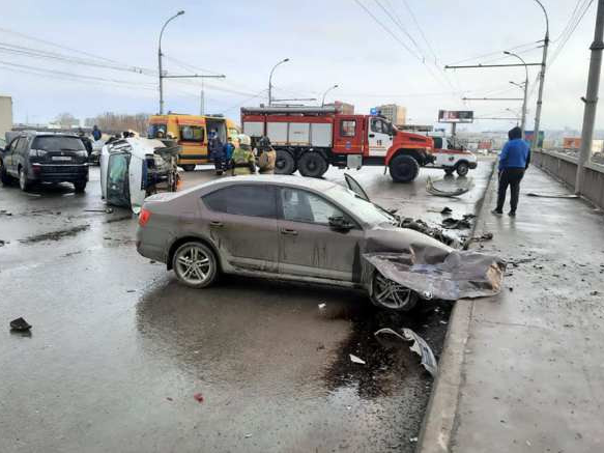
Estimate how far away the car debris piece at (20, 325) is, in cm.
463.7
